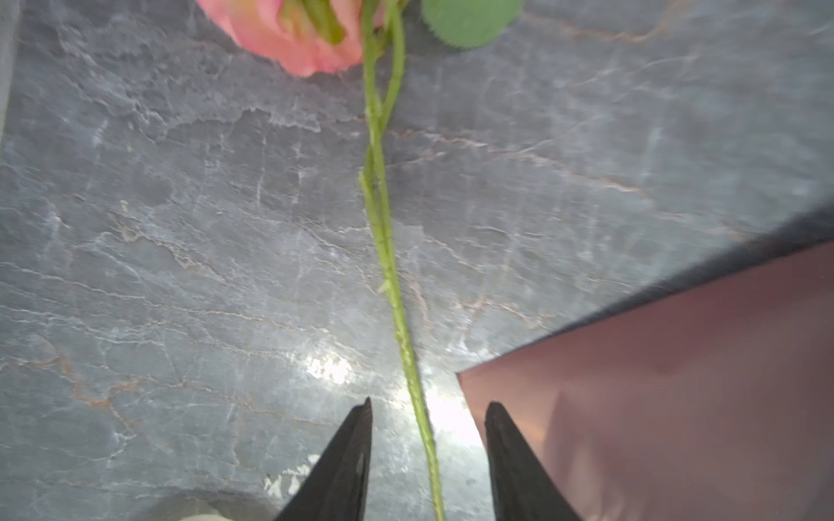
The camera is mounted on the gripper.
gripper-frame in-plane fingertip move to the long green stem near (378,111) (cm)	1.6 left, 8.3 up
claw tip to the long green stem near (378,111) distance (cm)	11.1
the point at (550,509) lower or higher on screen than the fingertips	lower
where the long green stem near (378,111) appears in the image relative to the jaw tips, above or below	above
